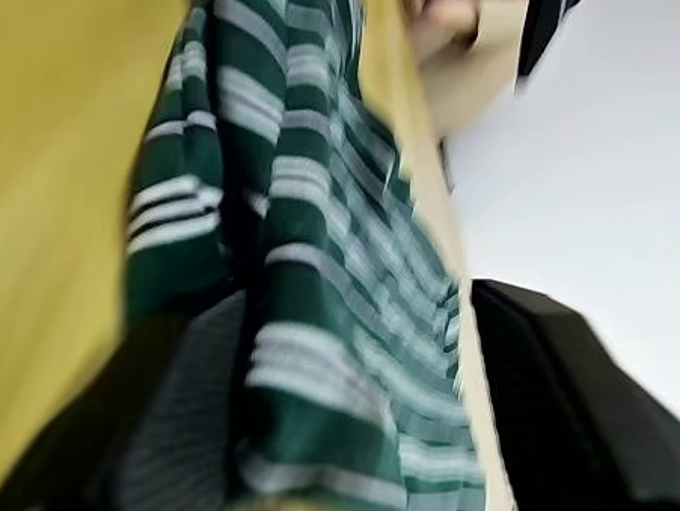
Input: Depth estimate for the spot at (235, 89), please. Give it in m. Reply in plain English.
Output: The spot at (235, 89) lies at roughly 0.113 m from the camera.
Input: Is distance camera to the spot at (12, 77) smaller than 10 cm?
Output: Yes
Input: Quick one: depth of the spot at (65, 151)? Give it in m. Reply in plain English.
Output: The spot at (65, 151) lies at roughly 0.084 m from the camera.
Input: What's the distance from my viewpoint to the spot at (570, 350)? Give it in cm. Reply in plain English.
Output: The range from the camera to the spot at (570, 350) is 6.6 cm.
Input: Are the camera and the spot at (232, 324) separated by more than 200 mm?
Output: No
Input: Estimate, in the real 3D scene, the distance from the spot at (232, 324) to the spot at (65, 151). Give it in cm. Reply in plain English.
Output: distance from the spot at (232, 324) to the spot at (65, 151) is roughly 4.3 cm
